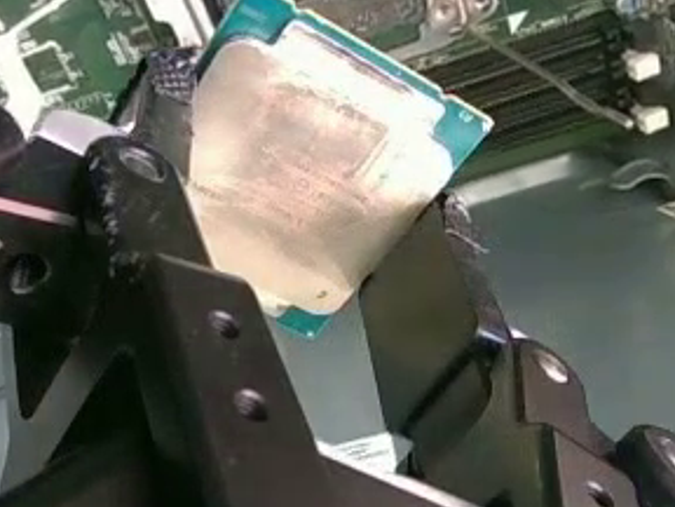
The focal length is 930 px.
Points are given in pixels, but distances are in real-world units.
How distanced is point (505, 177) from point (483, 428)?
0.735ft

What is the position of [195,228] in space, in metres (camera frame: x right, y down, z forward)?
(-0.016, -0.003, 0.105)

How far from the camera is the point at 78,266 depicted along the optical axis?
0.347 feet

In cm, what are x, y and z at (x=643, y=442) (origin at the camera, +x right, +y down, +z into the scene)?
(3.6, 2.3, 11.6)

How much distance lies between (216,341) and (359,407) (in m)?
0.189

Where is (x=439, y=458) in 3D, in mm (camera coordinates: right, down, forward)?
(13, 26, 120)

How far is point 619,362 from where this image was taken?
0.846 ft

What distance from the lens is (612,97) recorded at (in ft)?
1.021

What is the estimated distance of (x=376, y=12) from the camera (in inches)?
11.35

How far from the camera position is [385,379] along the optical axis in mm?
142

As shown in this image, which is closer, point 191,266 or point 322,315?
point 191,266

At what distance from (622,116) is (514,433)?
0.742ft

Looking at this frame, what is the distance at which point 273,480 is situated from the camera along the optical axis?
72 millimetres

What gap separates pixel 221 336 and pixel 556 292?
0.214m

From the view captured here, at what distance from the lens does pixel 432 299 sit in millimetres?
141

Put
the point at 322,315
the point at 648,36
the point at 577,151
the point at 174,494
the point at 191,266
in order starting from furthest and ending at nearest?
1. the point at 577,151
2. the point at 648,36
3. the point at 322,315
4. the point at 191,266
5. the point at 174,494

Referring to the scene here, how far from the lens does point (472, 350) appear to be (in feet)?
0.420

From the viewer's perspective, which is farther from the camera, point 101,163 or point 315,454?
point 101,163

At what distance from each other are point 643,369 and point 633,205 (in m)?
0.071

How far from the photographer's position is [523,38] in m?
0.300

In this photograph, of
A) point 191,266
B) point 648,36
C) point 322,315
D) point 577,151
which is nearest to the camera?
point 191,266

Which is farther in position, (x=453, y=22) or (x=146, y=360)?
(x=453, y=22)
